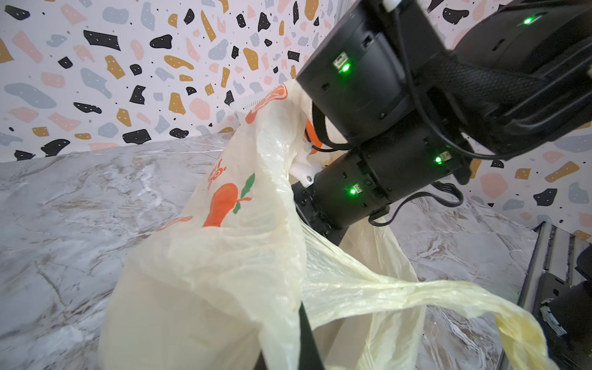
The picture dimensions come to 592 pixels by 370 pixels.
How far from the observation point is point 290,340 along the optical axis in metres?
0.065

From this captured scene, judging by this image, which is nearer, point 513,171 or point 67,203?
point 67,203

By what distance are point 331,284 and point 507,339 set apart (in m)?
0.111

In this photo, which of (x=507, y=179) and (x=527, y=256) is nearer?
(x=527, y=256)

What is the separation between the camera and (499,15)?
0.130 metres

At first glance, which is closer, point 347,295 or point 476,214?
point 347,295

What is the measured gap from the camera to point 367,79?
11.5 centimetres

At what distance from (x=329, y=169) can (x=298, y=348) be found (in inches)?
5.28

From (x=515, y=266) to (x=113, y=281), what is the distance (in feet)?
2.082

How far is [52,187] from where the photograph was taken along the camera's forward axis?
0.366 m

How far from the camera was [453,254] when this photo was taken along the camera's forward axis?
37.1 cm

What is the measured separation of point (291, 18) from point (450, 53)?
26.74 inches

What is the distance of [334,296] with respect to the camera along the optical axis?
0.347 feet

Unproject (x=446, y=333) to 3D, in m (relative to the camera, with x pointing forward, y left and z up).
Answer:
(0.266, -0.197, -0.165)

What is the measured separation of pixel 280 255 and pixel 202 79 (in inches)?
24.53

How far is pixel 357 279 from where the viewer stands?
117mm

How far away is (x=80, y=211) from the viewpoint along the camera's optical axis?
1.093ft

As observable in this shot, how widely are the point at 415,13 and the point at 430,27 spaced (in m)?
0.011

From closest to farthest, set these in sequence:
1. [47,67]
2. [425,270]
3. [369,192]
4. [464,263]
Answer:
[369,192] → [425,270] → [464,263] → [47,67]

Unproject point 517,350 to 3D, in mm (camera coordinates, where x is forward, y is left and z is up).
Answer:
(117, -127, -81)

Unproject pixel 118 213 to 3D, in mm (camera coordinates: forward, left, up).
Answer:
(341, 285, -26)

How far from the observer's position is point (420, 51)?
113 mm

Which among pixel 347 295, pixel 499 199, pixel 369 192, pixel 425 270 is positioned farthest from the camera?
pixel 499 199
